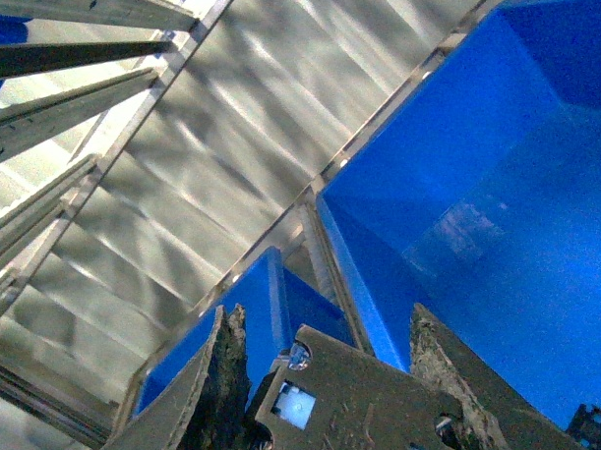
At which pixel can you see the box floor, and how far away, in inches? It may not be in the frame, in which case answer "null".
column 513, row 236, 18in
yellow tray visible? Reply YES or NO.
NO
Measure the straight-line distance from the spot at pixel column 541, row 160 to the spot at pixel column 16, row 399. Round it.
49in
